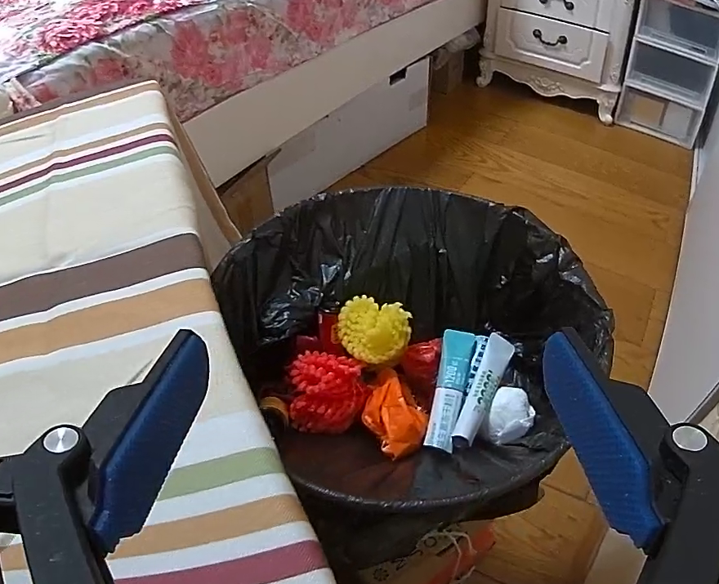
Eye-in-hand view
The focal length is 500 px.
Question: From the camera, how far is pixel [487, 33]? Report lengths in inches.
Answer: 61.7 inches

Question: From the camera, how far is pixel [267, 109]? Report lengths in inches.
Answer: 37.8 inches

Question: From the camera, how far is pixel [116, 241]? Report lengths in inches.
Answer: 10.5 inches

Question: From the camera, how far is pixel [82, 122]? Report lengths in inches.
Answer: 14.6 inches

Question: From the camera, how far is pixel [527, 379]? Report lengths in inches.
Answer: 14.5 inches

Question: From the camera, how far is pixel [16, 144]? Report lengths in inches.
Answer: 13.9 inches

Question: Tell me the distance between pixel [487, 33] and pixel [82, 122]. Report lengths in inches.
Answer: 62.3 inches

